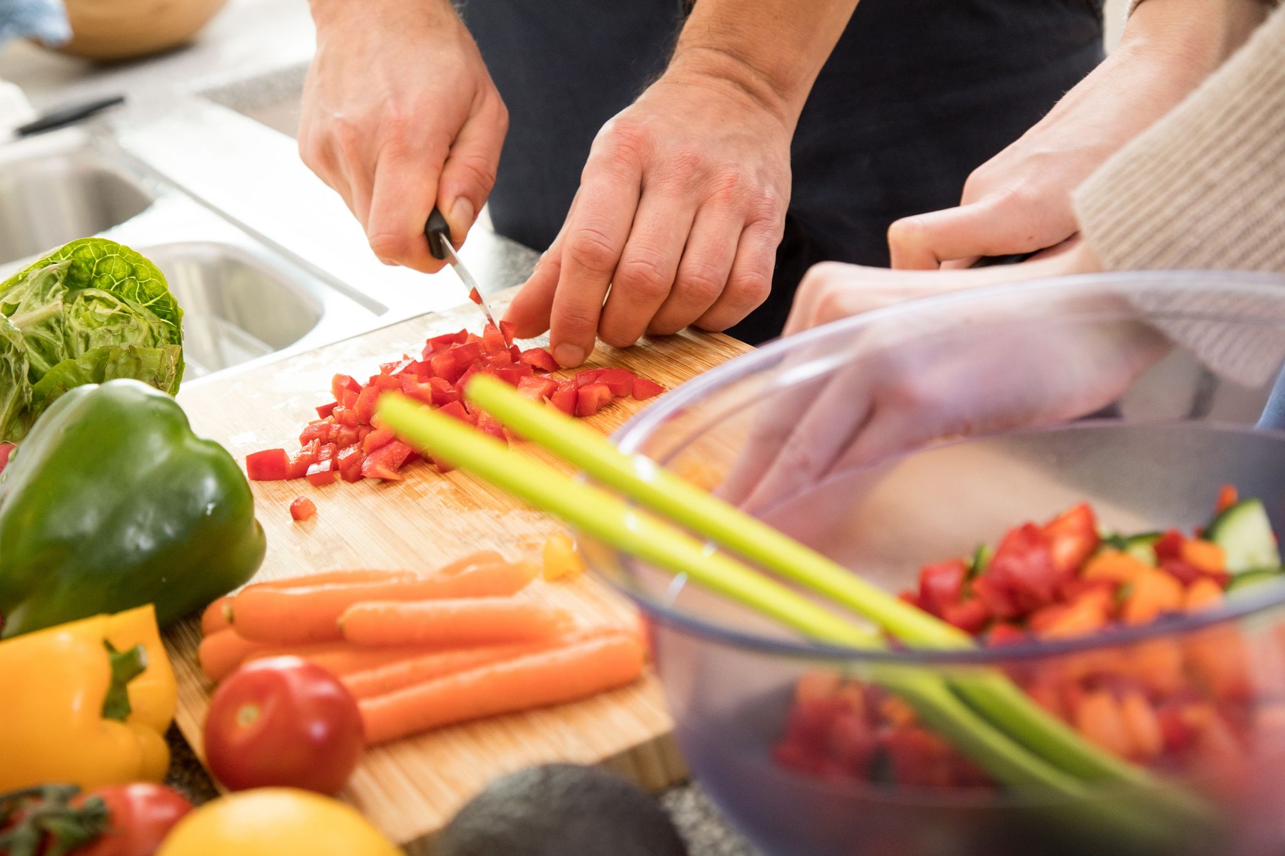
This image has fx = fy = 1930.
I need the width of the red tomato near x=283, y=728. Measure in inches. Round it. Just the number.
2

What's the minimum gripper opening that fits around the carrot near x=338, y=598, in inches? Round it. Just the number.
1

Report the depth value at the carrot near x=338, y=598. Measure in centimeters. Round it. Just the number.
83

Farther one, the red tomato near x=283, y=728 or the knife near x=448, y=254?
knife

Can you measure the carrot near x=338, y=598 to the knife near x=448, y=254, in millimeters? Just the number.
371

